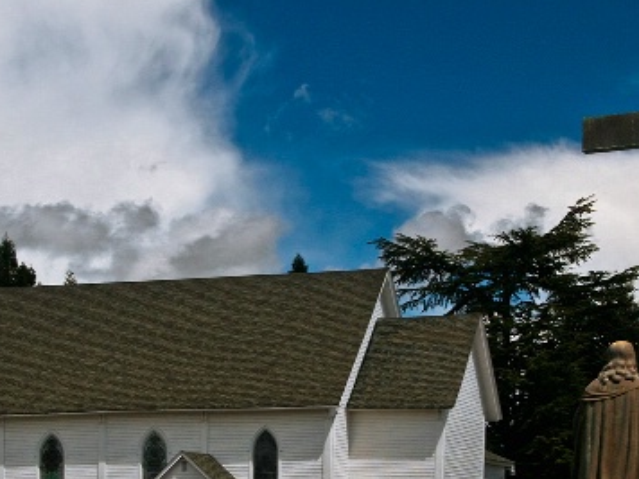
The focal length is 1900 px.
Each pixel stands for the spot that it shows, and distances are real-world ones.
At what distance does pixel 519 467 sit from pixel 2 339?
19788mm

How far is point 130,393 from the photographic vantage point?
5718 cm

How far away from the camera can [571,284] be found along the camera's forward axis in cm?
7180

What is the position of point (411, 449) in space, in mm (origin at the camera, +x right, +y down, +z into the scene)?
(2708, 6160, 55893)

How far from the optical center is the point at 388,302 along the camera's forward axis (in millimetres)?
61319

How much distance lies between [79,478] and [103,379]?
314cm

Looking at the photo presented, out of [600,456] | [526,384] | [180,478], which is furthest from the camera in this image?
[526,384]

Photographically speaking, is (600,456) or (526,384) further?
(526,384)

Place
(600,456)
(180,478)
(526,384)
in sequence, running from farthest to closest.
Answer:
(526,384), (180,478), (600,456)

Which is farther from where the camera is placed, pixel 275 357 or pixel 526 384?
pixel 526 384

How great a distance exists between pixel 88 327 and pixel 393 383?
10.4 meters

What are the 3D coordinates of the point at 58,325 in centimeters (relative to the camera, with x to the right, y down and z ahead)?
(-839, 277, 6088)

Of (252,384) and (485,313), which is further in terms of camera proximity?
(485,313)

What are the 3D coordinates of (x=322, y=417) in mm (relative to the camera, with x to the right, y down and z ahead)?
(76, 5127, 54903)

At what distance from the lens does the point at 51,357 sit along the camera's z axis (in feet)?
195

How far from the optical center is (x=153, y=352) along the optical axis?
5877 cm

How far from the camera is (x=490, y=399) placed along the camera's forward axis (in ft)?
204

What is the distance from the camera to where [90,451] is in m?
57.2

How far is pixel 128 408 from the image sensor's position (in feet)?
186

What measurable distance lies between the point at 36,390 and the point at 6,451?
2.07 m

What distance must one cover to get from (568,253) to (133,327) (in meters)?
20.0

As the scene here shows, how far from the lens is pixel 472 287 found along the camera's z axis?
7355 cm

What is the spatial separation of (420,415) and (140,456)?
8448 millimetres
